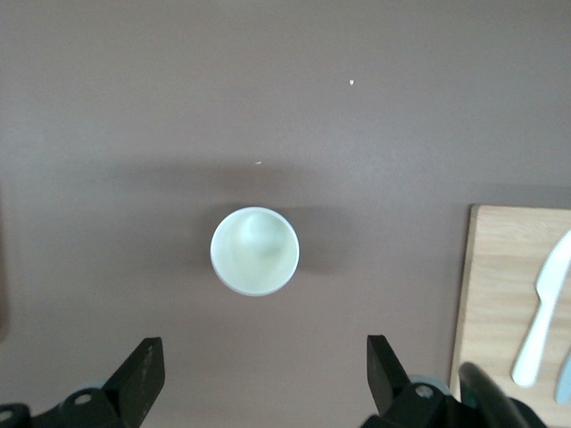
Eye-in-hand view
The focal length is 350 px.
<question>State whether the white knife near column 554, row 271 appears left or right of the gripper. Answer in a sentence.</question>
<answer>Relative to the end effector, the white knife near column 554, row 271 falls on the right.</answer>
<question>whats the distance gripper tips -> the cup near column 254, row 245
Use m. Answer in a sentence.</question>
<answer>The distance separating the cup near column 254, row 245 from the fingertips is 0.213 m.</answer>
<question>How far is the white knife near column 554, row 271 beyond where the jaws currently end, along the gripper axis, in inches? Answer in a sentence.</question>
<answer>Ignoring sideways offset, the white knife near column 554, row 271 is ahead of the fingertips along the gripper's pointing direction by 7.1 in.</answer>
